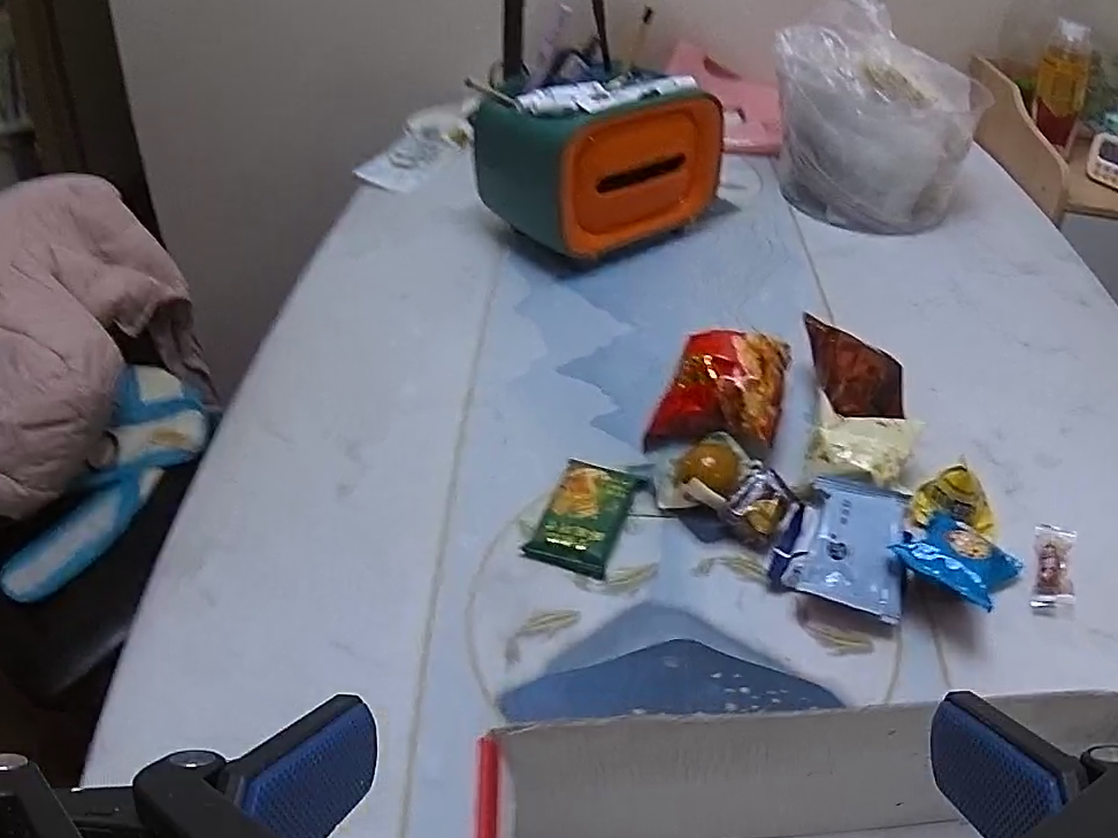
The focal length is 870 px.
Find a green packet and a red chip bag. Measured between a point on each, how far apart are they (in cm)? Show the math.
Green packet: pixel (582, 520), depth ≈ 52.3 cm
Red chip bag: pixel (720, 387), depth ≈ 55.5 cm
Gap in the image plane ≈ 12.1 cm
Depth gap = 55.5 − 52.3 = 3.2 cm
Distance = √(gap in the image plane² + depth gap²) = √(12.1² + 3.2²) = 12.5 cm
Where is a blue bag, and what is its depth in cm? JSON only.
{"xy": [959, 562], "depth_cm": 47.0}
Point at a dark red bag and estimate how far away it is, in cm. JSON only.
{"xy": [852, 370], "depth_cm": 56.3}
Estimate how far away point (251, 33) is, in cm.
100.2
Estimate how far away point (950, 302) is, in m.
0.745
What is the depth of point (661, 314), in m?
0.704
